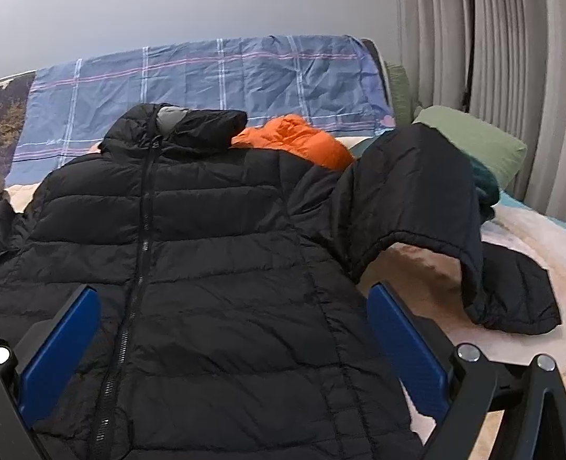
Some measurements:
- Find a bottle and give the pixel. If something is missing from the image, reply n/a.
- n/a
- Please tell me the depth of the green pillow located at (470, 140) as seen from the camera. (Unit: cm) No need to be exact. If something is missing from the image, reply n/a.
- 92 cm
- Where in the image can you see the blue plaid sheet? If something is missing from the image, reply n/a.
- (218, 83)
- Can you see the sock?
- no
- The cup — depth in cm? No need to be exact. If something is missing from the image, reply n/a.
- n/a
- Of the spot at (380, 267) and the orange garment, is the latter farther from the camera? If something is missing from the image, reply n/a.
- yes
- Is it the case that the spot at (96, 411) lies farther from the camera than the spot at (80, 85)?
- no
